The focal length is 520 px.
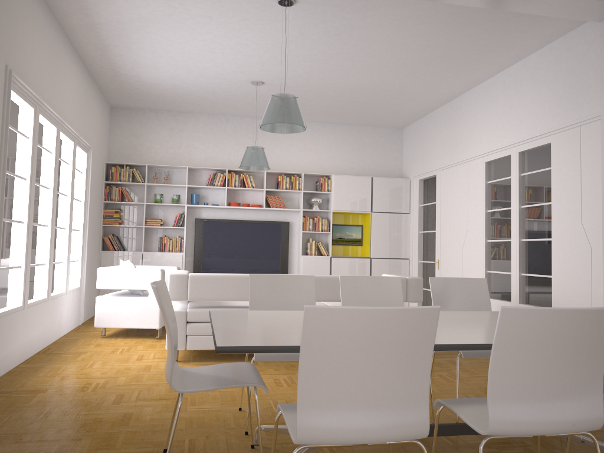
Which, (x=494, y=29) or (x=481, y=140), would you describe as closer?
(x=494, y=29)

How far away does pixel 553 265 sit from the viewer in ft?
18.7

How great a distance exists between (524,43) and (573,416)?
5.04 meters

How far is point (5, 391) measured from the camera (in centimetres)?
388

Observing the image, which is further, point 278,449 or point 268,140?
point 268,140

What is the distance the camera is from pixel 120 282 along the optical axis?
6.26 metres

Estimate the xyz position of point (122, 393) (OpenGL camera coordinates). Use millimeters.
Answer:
(-1345, -1335, -3918)

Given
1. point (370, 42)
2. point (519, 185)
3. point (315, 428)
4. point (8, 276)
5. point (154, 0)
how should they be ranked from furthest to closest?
point (519, 185) → point (370, 42) → point (154, 0) → point (8, 276) → point (315, 428)

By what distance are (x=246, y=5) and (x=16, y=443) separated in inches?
163

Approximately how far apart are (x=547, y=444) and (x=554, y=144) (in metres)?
3.67

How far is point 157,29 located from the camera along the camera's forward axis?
5772 mm

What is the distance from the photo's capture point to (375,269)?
30.9ft

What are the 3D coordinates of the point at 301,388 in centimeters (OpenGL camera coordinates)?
(0, -58, -175)

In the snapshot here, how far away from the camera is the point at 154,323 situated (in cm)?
623

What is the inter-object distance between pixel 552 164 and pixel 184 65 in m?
4.67

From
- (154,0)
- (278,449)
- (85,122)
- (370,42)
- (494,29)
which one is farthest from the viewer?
(85,122)

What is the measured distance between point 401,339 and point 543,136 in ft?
16.3

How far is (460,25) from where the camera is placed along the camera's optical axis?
216 inches

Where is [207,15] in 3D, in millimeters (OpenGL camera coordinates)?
(-969, 2066, -5389)

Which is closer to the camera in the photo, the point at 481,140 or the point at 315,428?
the point at 315,428

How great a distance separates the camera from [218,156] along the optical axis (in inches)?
369

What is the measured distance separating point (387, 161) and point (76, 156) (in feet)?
18.2

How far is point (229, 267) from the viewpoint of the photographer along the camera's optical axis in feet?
29.9
